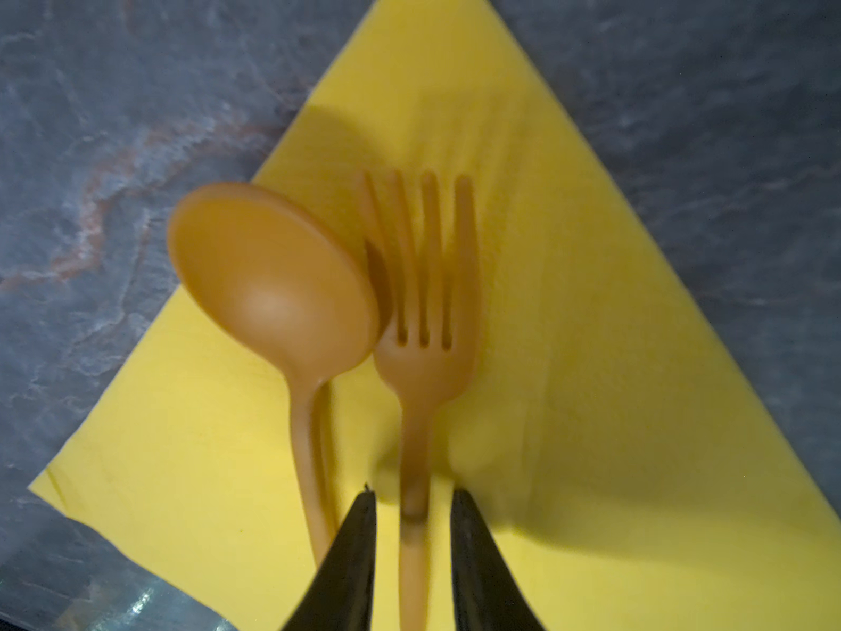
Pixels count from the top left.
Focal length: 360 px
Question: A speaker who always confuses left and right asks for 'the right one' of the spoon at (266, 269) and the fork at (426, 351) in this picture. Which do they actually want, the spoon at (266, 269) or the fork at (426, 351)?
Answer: the spoon

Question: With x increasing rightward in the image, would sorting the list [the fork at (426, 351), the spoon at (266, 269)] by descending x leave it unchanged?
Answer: yes

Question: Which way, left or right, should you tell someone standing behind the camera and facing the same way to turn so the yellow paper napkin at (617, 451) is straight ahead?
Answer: right

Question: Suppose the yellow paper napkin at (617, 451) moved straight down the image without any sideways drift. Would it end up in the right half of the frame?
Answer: yes

